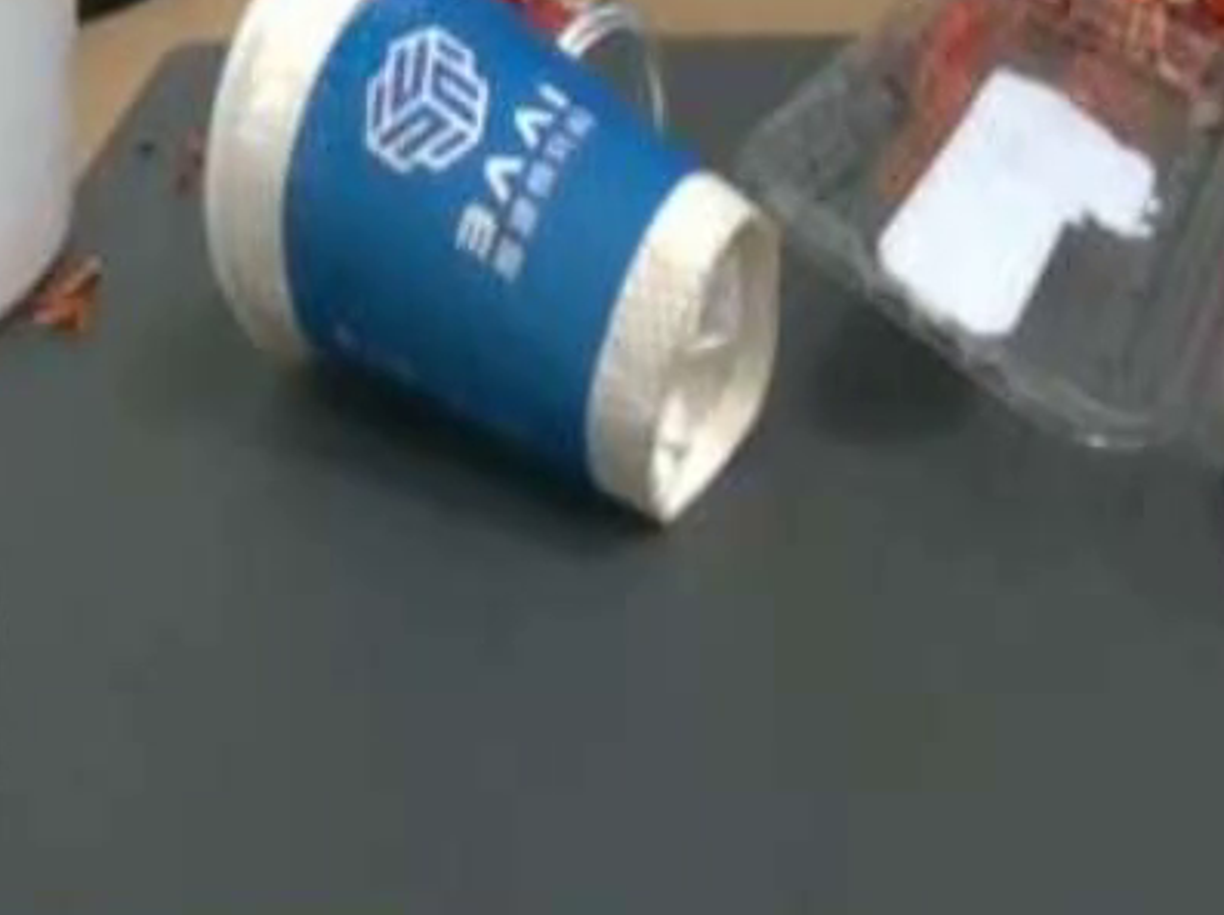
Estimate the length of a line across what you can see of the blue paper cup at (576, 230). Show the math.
True size ≈ 13.2 cm
Edges: (224, 72), (778, 321)
Apparent size = sqrt((778 - 224)^2 + (321 - 72)^2) = 607 px
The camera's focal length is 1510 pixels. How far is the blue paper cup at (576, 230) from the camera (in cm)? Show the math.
Depth = focal length * true size / apparent size = 1510 * 13.2 / 607 = 32.8 cm
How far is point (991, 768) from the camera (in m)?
0.269
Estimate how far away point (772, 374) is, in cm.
38.0
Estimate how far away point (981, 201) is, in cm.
37.8
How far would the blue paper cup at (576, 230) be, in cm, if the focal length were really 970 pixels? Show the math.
Depth = focal length * true size / apparent size = 970 * 13.2 / 607 = 21.1 cm
